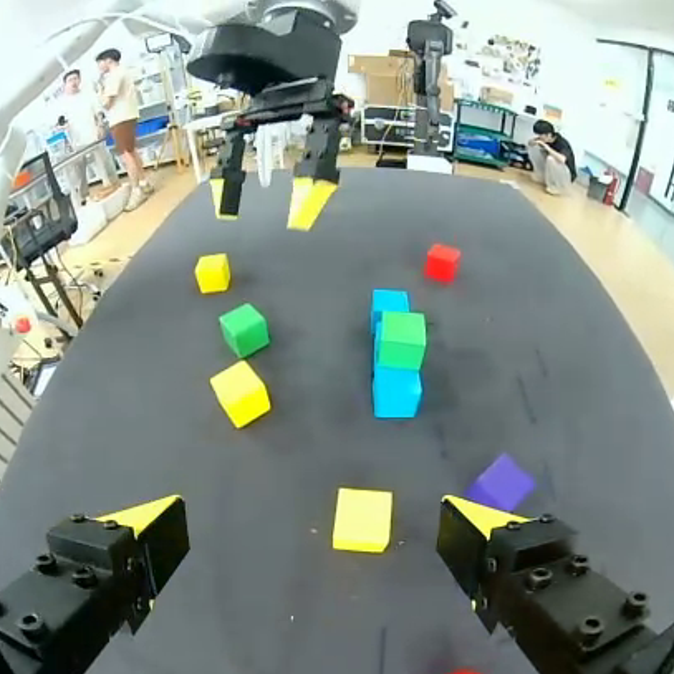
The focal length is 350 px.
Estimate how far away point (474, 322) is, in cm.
31.9
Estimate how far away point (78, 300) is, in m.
1.627
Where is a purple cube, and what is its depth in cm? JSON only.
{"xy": [500, 489], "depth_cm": 18.3}
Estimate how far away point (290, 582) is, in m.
0.182
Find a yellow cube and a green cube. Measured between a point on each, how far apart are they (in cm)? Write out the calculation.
Yellow cube: pixel (239, 389), depth ~ 23.6 cm
Green cube: pixel (242, 325), depth ~ 28.2 cm
Difference across the image ~ 5.3 cm
Depth difference = 28.2 - 23.6 = 4.6 cm
Total distance = sqrt(difference across the image**2 + depth difference**2) = sqrt(5.3**2 + 4.6**2) = 7.0 cm
